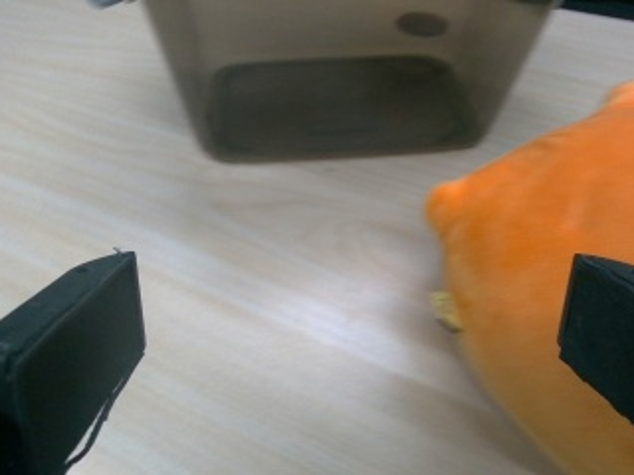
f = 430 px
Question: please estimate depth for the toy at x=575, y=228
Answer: Roughly 13.1 cm.

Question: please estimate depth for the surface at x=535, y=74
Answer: Roughly 34.7 cm.

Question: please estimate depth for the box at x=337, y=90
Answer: Roughly 24.3 cm.

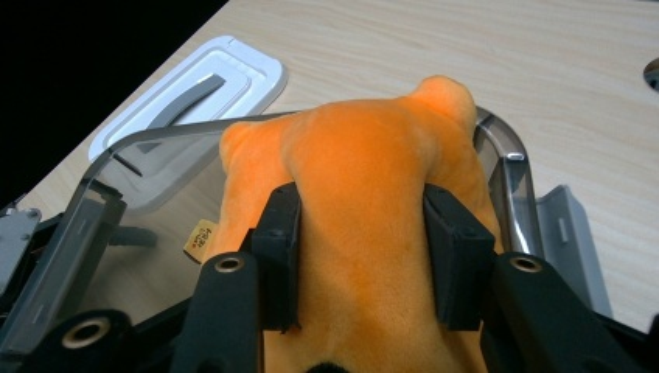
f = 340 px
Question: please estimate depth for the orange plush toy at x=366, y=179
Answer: Roughly 8.7 cm.

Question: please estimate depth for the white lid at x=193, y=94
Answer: Roughly 40.7 cm.

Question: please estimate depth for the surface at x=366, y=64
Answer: Roughly 37.1 cm.

